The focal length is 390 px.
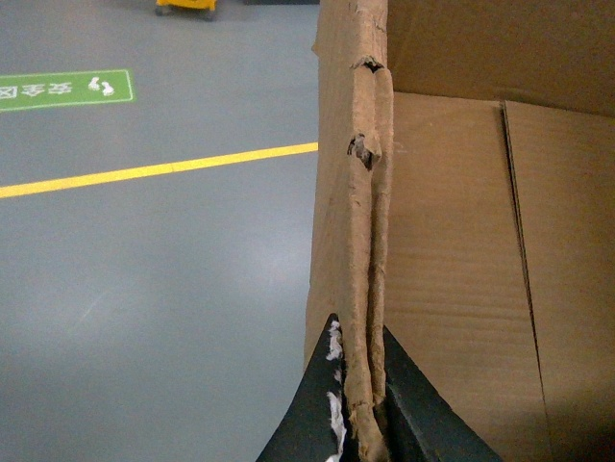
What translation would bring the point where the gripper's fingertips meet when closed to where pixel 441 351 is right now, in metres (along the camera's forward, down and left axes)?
(0.160, 0.053, -0.076)

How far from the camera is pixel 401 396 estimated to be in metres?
0.066

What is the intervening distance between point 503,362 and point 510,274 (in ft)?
0.211

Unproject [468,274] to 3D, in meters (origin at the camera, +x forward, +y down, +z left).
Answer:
(0.282, 0.025, -0.111)

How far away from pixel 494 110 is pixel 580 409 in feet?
0.793

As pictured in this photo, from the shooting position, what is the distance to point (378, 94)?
0.094 meters

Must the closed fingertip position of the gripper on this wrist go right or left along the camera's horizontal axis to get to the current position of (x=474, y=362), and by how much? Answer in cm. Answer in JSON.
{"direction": "right", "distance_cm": 9.7}

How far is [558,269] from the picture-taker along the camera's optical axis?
0.940 ft

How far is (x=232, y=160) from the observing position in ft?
5.292

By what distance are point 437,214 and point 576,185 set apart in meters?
0.121

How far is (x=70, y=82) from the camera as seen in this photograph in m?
1.723

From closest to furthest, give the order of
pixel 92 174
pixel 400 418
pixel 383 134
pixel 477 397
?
pixel 400 418
pixel 383 134
pixel 477 397
pixel 92 174

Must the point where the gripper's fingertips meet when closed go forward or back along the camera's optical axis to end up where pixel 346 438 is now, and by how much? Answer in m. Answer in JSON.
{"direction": "back", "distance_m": 0.031}

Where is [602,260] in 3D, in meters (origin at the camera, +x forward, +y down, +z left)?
(0.295, 0.015, -0.219)

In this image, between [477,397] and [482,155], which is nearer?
[477,397]

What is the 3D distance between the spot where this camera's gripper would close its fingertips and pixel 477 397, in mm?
196

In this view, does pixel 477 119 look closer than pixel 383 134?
No

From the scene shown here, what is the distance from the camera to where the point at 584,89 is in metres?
0.310

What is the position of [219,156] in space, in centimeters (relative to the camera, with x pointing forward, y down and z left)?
(161.6, -35.0, 40.3)

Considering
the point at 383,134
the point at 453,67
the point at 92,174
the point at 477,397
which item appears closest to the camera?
the point at 383,134

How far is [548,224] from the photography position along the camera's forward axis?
0.977 ft

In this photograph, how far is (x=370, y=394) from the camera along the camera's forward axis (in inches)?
2.80

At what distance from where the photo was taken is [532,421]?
24.8cm

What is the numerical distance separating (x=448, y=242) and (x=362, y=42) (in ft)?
0.698

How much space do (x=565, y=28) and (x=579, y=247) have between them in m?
0.157

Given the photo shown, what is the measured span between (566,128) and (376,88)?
314mm

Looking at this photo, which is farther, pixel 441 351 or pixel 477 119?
pixel 477 119
